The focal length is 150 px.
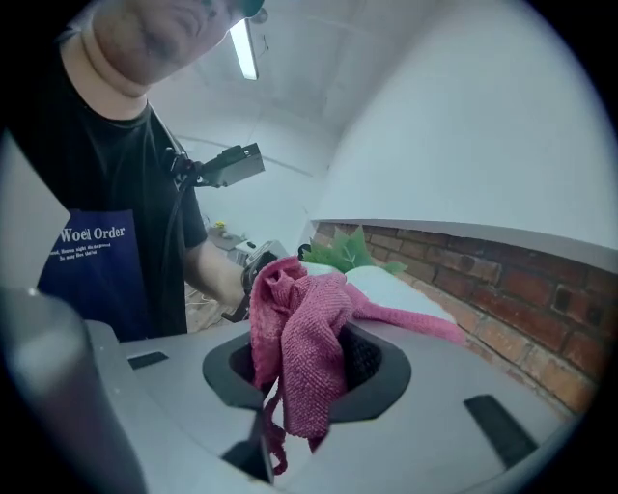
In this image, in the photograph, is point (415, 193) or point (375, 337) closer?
point (375, 337)

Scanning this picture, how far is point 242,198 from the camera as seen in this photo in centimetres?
232.3

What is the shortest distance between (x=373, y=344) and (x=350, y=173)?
1.238m

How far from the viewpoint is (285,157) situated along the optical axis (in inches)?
88.12

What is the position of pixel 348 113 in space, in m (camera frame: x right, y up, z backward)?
(0.618, 2.027, -1.750)

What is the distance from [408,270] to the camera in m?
0.458

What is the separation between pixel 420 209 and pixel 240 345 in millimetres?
443

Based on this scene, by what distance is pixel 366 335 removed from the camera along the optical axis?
68mm

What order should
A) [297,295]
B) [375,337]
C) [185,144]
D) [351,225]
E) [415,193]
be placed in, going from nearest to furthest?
[375,337] → [297,295] → [415,193] → [351,225] → [185,144]

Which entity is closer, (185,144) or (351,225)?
(351,225)

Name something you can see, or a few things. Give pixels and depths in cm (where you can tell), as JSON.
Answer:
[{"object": "cloth", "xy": [299, 338], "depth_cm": 7.0}, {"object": "pot", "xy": [396, 288]}]

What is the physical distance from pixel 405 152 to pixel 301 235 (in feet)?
6.675

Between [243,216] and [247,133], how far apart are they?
151.1 cm

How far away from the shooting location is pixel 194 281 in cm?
28.2

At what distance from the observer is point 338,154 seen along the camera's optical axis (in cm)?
190.6

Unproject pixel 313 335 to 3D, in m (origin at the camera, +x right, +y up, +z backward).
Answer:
(0.003, -0.048, -0.070)

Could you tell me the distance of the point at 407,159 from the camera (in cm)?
41.4

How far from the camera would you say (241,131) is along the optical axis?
6.871ft
